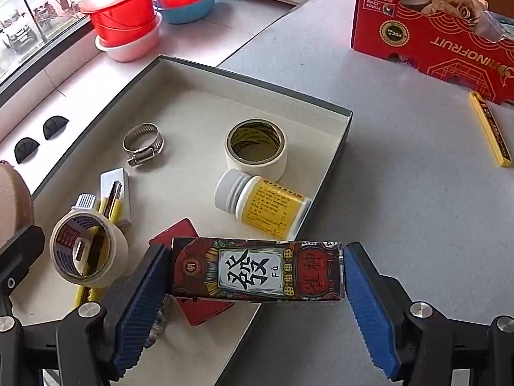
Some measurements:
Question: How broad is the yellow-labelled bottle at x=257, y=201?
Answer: I'd put it at 3.1 cm.

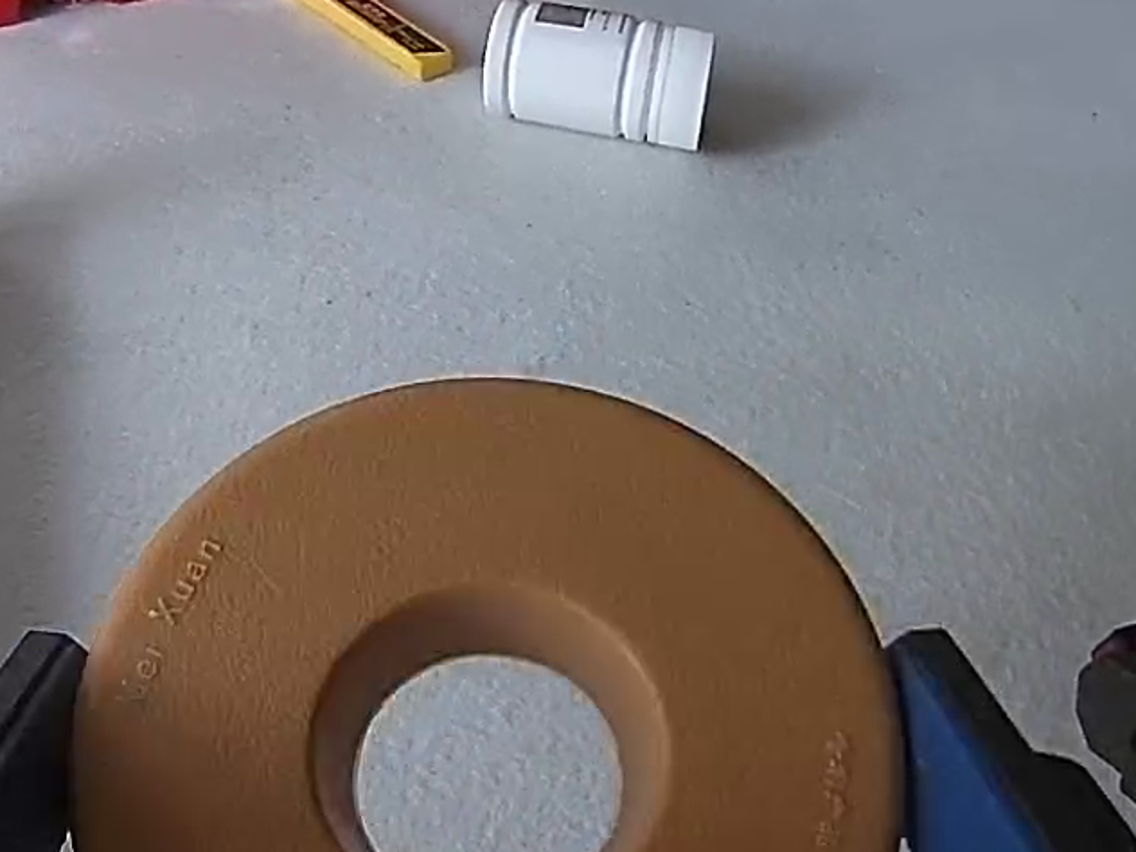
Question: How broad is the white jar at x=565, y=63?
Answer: I'd put it at 3.8 cm.

